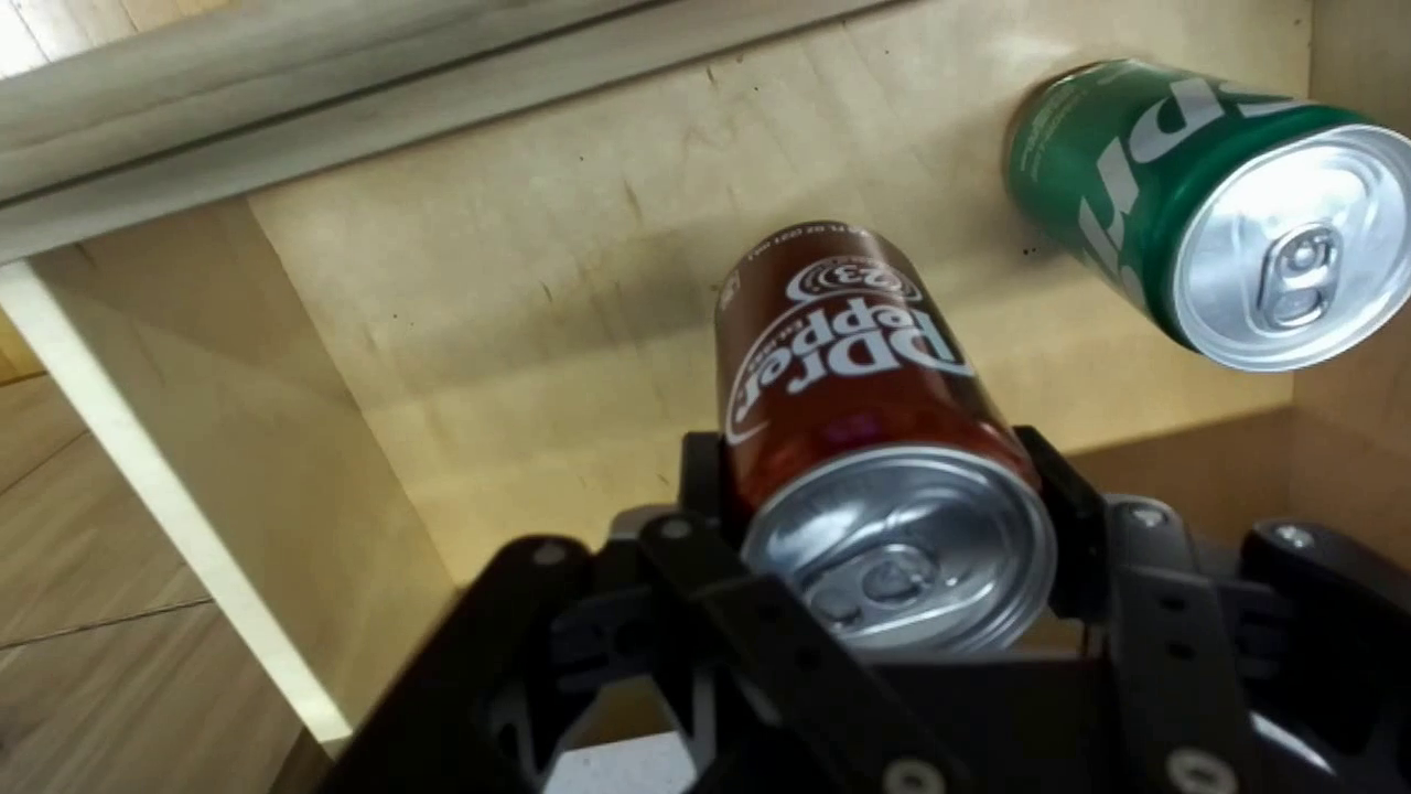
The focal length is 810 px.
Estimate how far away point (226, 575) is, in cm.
23.5
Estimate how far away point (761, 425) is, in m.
0.149
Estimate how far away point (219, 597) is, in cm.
23.8
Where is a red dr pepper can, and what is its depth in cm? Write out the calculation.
Pixel: (879, 461)
Edge pixels: (731, 461), (1001, 419)
Size in the image = √((1001 - 731)² + (461 - 419)²) = 273 px
Real size ≈ 4.8 cm
Depth = focal length · real size / size in the image = 810 · 4.8 / 273 = 14.2 cm
